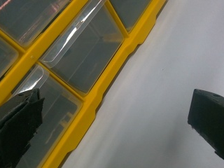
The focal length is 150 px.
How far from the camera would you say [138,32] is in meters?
0.241

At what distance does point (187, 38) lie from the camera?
214 millimetres

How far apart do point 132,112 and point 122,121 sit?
0.017 meters

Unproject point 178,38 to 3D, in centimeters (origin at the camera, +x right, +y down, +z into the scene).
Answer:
(9.4, -6.5, 22.2)

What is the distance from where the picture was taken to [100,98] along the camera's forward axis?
0.702 feet

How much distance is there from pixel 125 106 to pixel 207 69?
0.103 m

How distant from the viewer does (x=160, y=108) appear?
0.175 m

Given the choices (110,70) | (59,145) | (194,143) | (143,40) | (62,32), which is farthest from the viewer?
(143,40)

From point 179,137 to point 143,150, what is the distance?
3.8cm

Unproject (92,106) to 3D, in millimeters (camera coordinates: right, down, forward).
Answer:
(-27, 31, 206)

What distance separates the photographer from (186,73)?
18.4 cm

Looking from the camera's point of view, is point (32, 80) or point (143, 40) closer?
point (32, 80)

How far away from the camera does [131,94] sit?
0.206 metres

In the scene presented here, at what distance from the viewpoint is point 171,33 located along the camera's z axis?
0.772 ft

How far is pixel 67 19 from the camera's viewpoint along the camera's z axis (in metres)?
0.164

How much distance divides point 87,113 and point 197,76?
0.139 m

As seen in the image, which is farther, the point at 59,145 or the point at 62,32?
the point at 59,145

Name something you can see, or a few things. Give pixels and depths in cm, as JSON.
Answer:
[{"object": "yellow organizer", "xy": [93, 101], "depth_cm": 20.6}]
